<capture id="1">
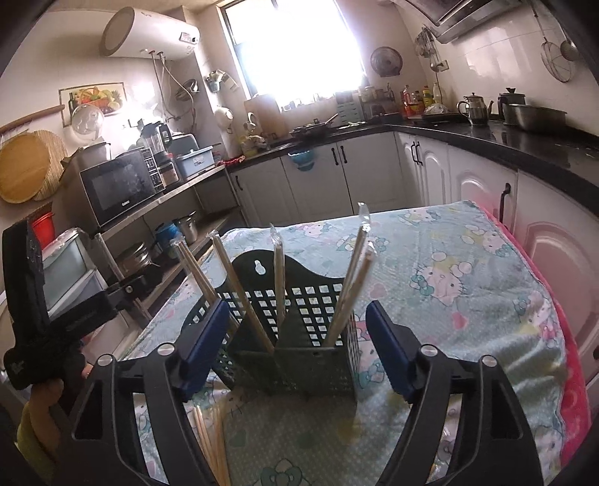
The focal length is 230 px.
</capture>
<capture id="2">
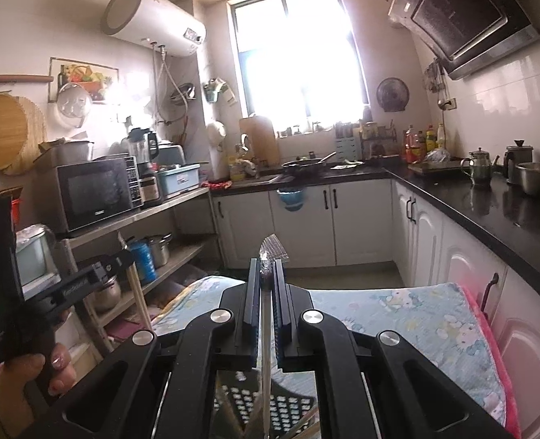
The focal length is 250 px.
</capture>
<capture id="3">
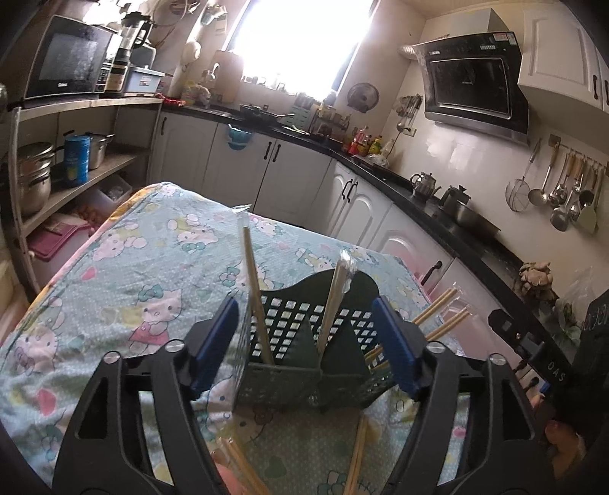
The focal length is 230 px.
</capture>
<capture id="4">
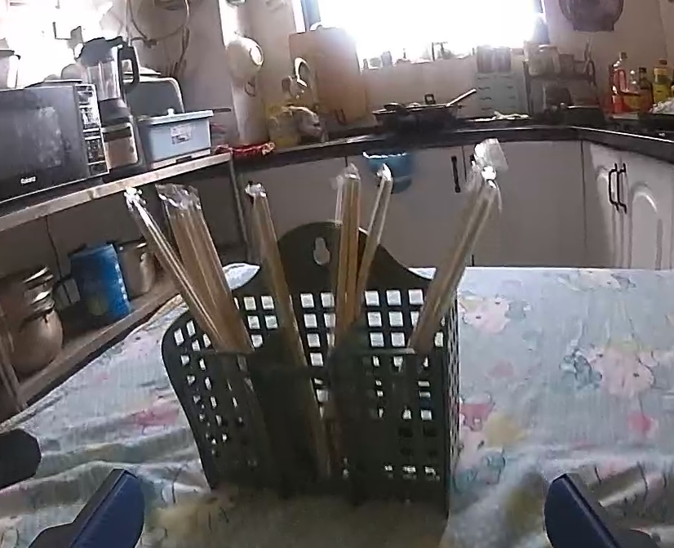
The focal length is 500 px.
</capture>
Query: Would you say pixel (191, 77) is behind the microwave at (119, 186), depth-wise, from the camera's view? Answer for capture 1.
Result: Yes.
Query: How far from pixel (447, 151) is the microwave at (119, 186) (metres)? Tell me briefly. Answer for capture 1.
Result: About 1.35 m, straight-line.
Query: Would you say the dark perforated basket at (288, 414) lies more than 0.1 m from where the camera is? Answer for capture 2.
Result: Yes.
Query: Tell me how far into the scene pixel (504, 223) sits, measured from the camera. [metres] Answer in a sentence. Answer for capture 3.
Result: I'd estimate 0.83 m.
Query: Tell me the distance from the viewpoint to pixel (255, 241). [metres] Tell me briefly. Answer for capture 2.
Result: Approximately 1.83 m.
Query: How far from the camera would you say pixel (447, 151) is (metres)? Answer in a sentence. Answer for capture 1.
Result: Its depth is about 0.64 m.
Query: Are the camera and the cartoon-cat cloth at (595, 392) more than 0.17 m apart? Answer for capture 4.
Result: Yes.
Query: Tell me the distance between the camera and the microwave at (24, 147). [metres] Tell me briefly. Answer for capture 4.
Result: Roughly 0.97 m from the viewpoint.
